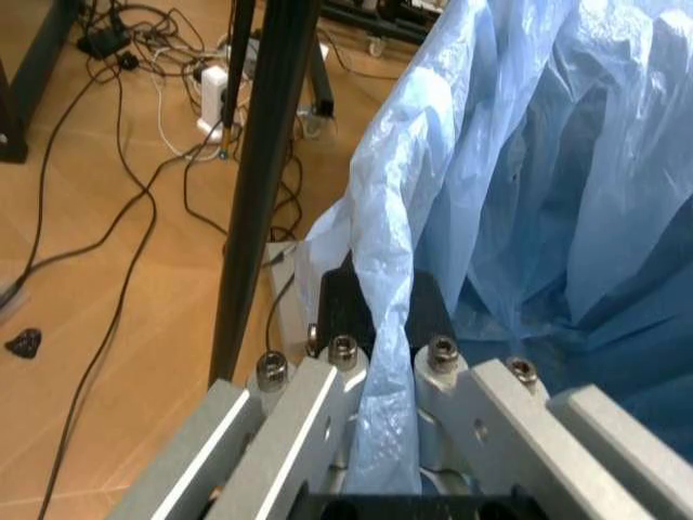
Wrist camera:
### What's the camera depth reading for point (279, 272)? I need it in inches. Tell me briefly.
The range from the camera to point (279, 272) is 36.5 inches.

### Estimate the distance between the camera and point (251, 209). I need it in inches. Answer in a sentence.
From the viewpoint of this photo, point (251, 209) is 15.0 inches away.

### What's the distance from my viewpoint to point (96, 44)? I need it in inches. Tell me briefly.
The picture puts point (96, 44) at a depth of 49.0 inches.

